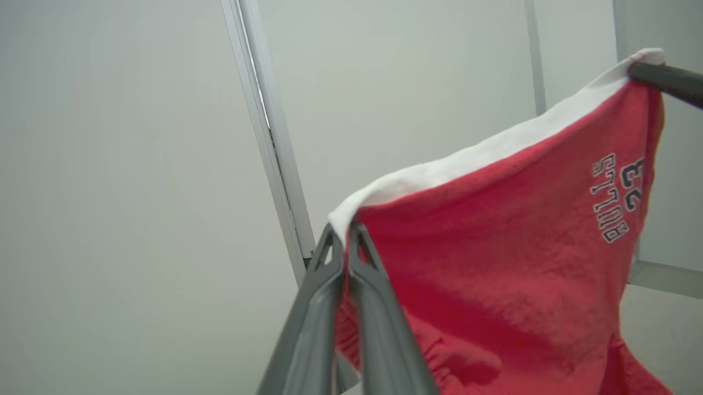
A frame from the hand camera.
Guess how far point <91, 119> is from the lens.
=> 17.8 in
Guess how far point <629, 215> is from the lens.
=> 7.1 in
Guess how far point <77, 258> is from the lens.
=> 17.9 in
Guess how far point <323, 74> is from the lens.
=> 25.3 in
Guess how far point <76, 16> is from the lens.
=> 16.8 in
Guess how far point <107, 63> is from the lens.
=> 17.9 in
